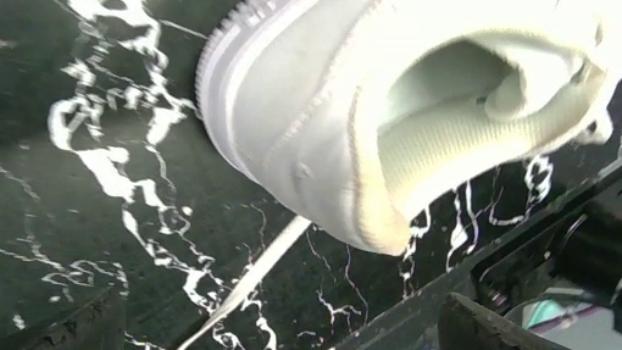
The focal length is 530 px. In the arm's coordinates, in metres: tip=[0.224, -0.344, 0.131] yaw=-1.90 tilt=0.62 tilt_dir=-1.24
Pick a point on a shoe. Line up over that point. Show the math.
Shoe: pixel (364, 60)
Where the gripper would land: (159, 165)
Offset right in the picture ≈ 0.043 m
Offset up in the picture ≈ 0.057 m
Picture right, in the arm's axes = (cos(yaw), sin(yaw)) = (cos(-1.90), sin(-1.90)) = (-0.323, -0.946)
Picture up, in the arm's axes = (-sin(yaw), cos(yaw)) = (0.946, -0.323)
Move = offset right × picture right + offset up × picture up = 0.043 × (-0.323, -0.946) + 0.057 × (0.946, -0.323) = (0.040, -0.059) m
Target = tip + move = (0.224, -0.344) + (0.040, -0.059) = (0.264, -0.403) m
Distance to move = √(0.040² + (-0.059)²) = 0.071 m
Lined up before moving (within 0.02 m)? 0.071 ≥ 0.02, so no
